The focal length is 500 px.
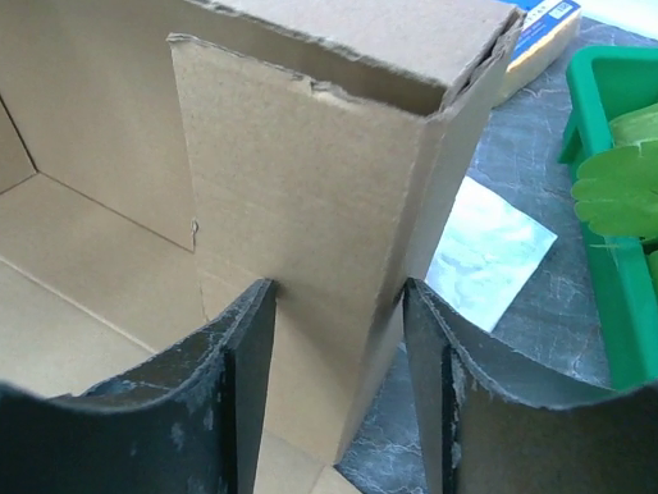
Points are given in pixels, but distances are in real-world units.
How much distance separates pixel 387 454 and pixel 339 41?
0.638 feet

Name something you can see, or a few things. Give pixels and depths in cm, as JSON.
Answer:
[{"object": "paper box", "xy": [296, 179], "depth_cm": 11.9}]

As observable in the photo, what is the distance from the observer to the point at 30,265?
0.937 feet

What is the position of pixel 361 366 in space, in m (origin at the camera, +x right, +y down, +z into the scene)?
(0.010, 0.038, 0.159)

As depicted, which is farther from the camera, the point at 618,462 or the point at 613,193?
the point at 613,193

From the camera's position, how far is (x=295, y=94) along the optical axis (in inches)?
4.05

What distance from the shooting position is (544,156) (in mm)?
324

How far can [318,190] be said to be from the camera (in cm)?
11.8

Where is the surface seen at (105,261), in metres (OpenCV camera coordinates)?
(-0.128, 0.008, 0.290)

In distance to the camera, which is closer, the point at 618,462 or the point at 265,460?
the point at 618,462

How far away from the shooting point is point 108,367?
25.8 cm

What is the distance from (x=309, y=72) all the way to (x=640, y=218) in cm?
15.5

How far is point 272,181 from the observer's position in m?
0.122

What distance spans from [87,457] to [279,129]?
0.081 m

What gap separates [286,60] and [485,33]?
0.050m

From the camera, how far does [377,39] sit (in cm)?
10.8

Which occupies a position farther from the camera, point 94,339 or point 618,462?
point 94,339

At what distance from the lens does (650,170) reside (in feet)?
0.553
